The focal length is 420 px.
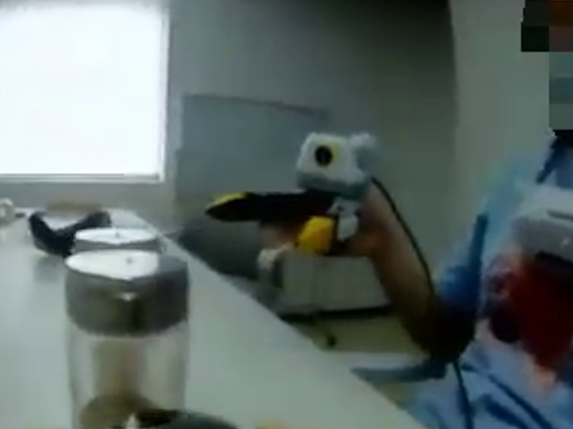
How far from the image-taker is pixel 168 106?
7.674ft

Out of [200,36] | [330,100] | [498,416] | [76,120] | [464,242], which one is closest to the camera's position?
[498,416]

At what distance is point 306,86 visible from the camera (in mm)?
2657

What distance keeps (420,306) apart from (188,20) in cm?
237.1

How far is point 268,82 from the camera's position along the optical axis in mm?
2559

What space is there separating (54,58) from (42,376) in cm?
239.0

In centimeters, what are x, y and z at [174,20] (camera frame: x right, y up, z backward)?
(-61.8, 121.1, -231.7)

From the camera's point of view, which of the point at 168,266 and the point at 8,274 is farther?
the point at 8,274

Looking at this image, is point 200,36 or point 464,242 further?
point 200,36

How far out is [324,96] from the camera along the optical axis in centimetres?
270.9

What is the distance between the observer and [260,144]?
2265 mm

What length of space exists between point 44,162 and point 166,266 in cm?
237.1

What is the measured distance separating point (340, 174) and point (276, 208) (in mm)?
81

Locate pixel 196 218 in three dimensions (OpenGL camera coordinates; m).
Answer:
(-0.463, -0.019, -2.114)

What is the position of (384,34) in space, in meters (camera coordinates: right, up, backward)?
(0.800, 1.320, -2.872)

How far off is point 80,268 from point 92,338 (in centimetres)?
2.8

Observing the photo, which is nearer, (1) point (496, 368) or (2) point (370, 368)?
(1) point (496, 368)

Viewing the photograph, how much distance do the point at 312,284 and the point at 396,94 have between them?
1494 mm

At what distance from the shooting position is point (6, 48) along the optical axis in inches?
76.53

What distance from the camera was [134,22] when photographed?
224.3cm

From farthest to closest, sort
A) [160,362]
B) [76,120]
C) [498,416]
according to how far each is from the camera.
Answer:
1. [76,120]
2. [498,416]
3. [160,362]

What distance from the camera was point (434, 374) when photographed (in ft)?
1.79

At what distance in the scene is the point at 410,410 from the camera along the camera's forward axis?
39.3 centimetres
